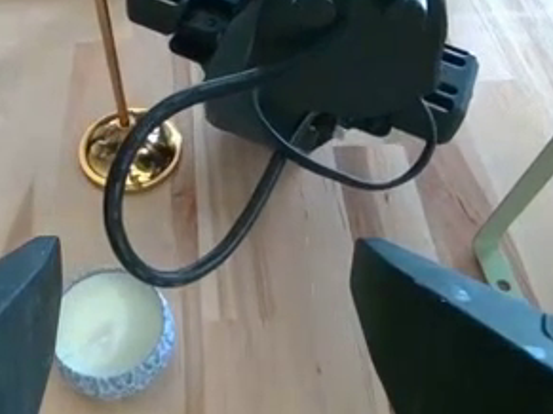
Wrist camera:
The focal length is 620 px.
Question: How far does point (287, 50) lie from the point of view of this shot, in inches? Answer in JSON.
Answer: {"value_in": 8.2}

Question: What is the Euclidean distance between point (500, 340) and point (149, 166), in inches? Answer in JSON.
Answer: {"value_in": 12.7}

Question: Looking at this photo, what's the depth of point (126, 291), in inches? Answer in JSON.
Answer: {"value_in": 12.0}

Question: Please tell me the depth of point (116, 263) as seen from the camera. Give it in inches. Answer in JSON.
Answer: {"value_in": 13.6}

